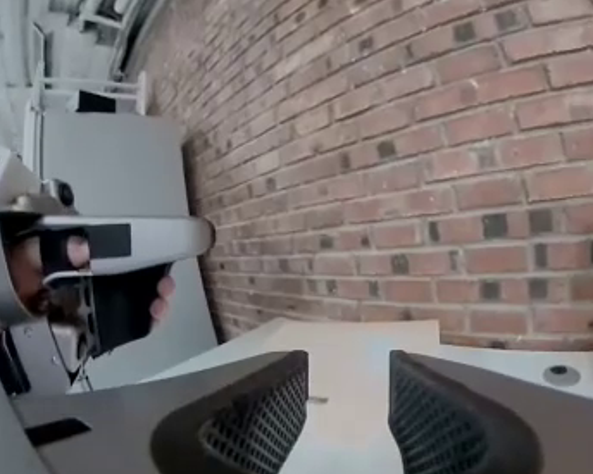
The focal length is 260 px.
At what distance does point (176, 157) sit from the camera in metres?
1.01

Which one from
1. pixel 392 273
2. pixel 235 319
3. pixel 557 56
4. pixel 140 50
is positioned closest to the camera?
pixel 557 56

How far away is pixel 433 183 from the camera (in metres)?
0.44

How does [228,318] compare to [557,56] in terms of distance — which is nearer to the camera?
[557,56]

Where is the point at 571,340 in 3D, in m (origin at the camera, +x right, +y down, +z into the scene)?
(0.476, 0.198, 0.293)

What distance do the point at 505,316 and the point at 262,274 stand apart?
700 mm

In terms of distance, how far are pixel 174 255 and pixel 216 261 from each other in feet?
3.18

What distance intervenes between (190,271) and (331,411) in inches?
34.21

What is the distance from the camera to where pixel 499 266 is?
0.38 meters

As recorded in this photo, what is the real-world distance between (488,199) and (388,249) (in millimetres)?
230

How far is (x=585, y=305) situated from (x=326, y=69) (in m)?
0.74

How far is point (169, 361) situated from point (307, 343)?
29.58 inches

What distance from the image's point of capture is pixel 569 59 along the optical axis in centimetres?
22.3

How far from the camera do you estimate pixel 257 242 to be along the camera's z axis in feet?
2.83

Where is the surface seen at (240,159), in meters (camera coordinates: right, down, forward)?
(-0.191, -0.256, 0.856)

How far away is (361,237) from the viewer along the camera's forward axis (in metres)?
0.58

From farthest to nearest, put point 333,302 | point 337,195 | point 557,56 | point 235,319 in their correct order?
point 235,319 > point 333,302 > point 337,195 > point 557,56

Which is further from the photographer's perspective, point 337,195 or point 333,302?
point 333,302

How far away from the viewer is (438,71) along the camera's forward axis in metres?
0.39

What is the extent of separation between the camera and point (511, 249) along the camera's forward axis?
1.178 feet

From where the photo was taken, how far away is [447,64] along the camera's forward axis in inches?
14.63

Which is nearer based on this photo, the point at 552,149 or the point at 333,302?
the point at 552,149

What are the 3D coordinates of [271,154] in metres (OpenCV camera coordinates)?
(-0.077, -0.240, 0.746)
